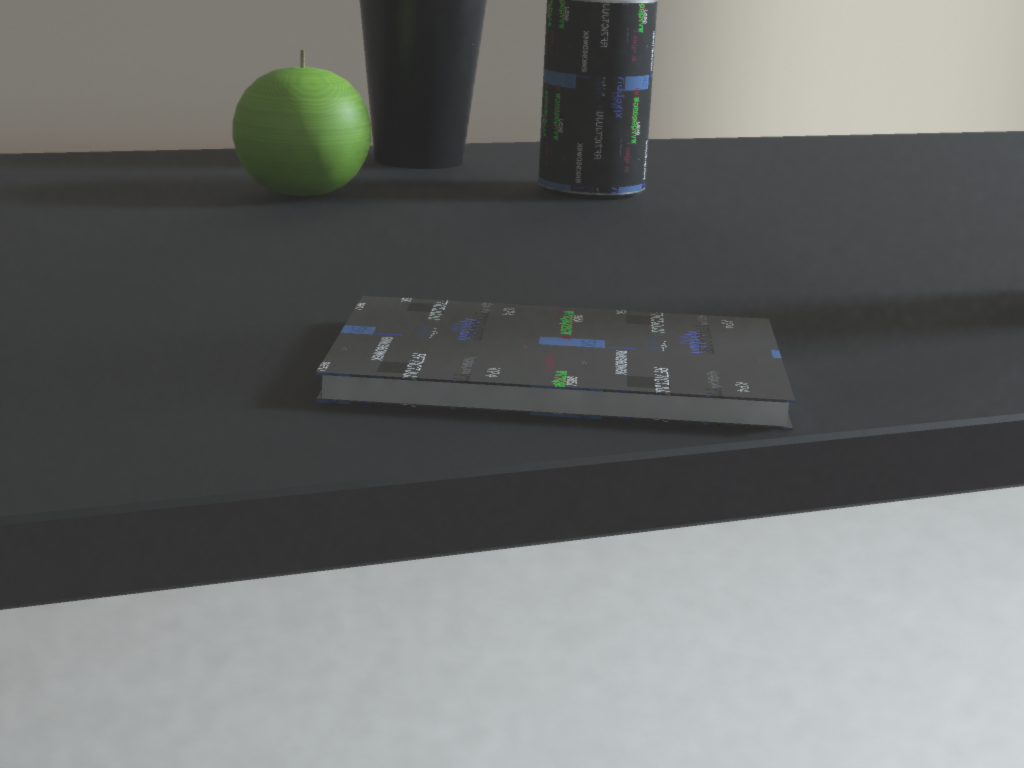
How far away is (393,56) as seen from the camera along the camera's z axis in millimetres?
1096

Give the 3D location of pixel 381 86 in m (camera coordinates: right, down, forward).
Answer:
(-0.084, -0.191, 1.109)

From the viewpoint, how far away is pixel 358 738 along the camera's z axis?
2.228 metres

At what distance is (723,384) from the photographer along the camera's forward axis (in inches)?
25.08

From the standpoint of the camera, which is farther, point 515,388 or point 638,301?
point 638,301

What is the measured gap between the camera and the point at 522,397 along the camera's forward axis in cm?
62.9

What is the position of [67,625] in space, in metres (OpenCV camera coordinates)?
(-0.646, 0.351, 2.513)

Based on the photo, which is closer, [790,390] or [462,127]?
[790,390]

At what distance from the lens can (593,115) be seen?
40.31 inches

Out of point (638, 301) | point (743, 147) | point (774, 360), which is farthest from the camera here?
point (743, 147)

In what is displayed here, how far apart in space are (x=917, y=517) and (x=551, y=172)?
219.5 cm

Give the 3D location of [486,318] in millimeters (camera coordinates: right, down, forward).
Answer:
(-11, -27, 714)

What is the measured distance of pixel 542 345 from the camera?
0.678m

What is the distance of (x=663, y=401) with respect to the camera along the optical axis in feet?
2.054

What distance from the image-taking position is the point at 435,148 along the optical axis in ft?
3.668

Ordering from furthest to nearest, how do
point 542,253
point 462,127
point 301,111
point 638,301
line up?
point 462,127 → point 301,111 → point 542,253 → point 638,301

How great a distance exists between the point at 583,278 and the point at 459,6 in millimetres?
315

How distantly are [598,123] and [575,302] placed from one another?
0.259 meters

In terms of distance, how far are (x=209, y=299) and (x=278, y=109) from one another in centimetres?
23.1

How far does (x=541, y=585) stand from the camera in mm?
2728

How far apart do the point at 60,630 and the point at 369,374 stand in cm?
199.3

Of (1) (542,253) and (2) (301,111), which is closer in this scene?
(1) (542,253)

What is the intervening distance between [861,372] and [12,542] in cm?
35.0
